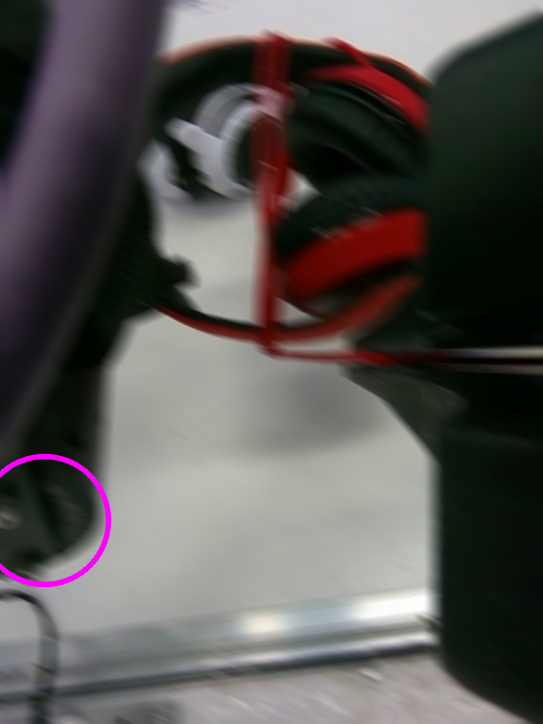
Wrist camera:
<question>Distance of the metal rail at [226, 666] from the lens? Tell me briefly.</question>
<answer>328 millimetres or so.</answer>
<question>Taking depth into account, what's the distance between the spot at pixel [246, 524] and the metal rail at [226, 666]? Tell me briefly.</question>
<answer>Close to 101 millimetres.</answer>
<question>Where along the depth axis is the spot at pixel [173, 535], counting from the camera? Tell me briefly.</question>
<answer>Depth: 364 millimetres.</answer>
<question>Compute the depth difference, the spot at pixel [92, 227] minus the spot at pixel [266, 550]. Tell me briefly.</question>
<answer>Depth difference is -287 millimetres.</answer>
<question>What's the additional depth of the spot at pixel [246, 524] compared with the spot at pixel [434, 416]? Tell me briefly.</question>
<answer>My estimate is 285 millimetres.</answer>
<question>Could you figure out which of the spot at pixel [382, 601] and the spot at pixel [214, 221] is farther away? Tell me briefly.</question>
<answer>It would be the spot at pixel [214, 221].</answer>
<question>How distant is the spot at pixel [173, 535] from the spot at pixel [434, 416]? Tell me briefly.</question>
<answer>340 millimetres or so.</answer>
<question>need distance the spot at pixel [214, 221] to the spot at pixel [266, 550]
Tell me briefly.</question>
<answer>It's about 313 millimetres.</answer>
